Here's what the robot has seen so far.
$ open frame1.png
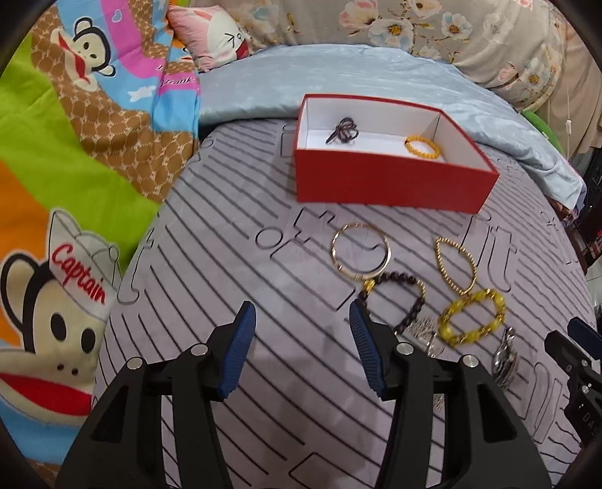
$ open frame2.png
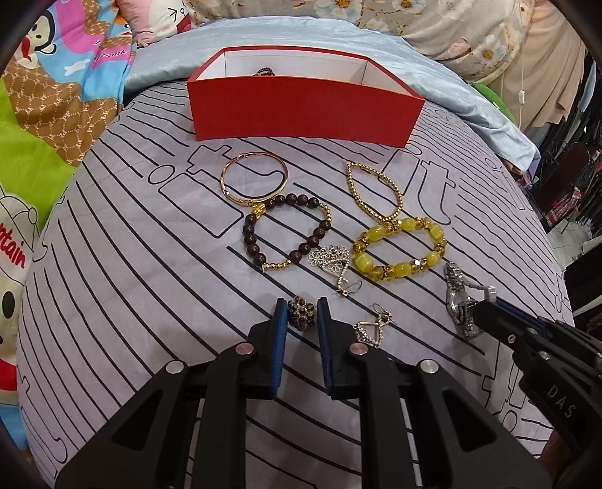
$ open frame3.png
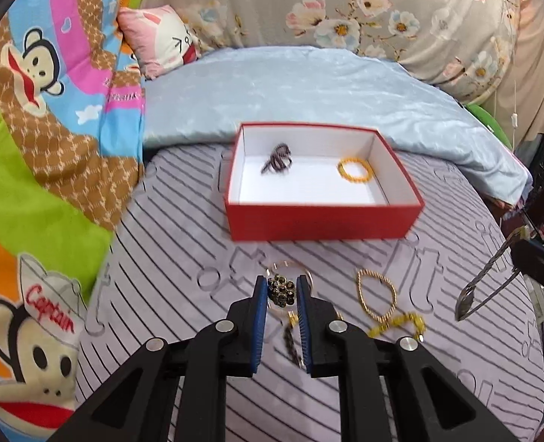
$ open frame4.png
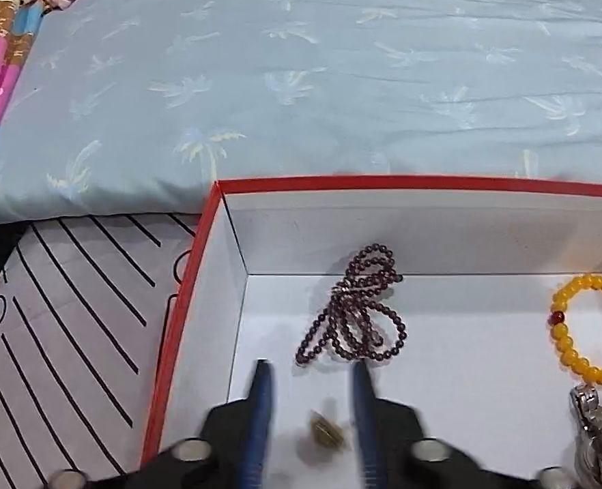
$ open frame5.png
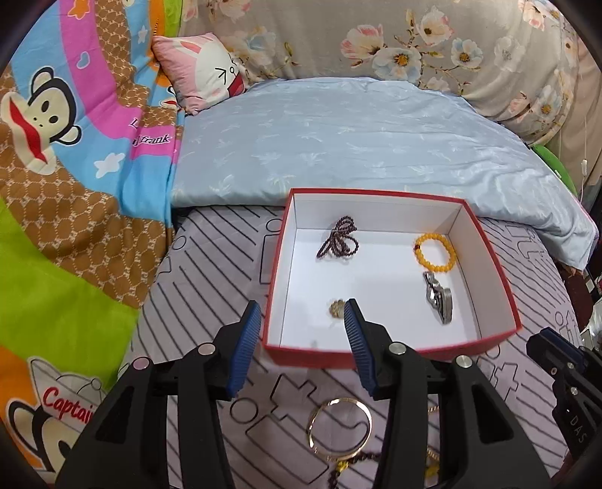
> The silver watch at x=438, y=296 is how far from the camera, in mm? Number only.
215
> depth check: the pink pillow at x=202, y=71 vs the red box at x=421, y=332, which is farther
pink pillow
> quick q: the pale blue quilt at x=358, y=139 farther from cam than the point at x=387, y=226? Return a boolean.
True
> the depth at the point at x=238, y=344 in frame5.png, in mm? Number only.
81
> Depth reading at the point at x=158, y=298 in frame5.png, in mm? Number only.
237
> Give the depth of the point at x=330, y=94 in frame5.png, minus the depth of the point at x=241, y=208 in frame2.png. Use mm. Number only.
518
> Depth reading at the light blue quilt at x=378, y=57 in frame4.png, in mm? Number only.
288
